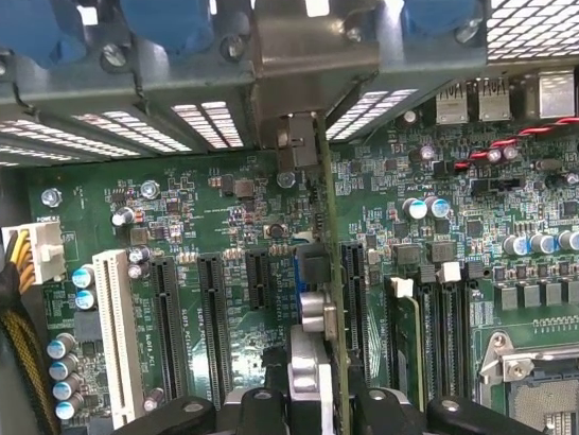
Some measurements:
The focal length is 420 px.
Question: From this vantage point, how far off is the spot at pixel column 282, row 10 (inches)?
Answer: Seen from the camera, the spot at pixel column 282, row 10 lies at a depth of 2.7 inches.

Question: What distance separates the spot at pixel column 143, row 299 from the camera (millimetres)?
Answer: In this image, the depth of the spot at pixel column 143, row 299 is roughly 183 millimetres.

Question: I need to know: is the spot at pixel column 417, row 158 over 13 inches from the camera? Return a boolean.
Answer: False

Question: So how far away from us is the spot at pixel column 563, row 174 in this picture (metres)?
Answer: The camera is separated from the spot at pixel column 563, row 174 by 0.182 metres.

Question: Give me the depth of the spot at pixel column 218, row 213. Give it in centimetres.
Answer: The depth of the spot at pixel column 218, row 213 is 18.3 centimetres.

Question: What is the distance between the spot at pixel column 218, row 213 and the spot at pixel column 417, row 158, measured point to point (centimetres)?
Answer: The actual distance between the spot at pixel column 218, row 213 and the spot at pixel column 417, row 158 is close to 9.0 centimetres.

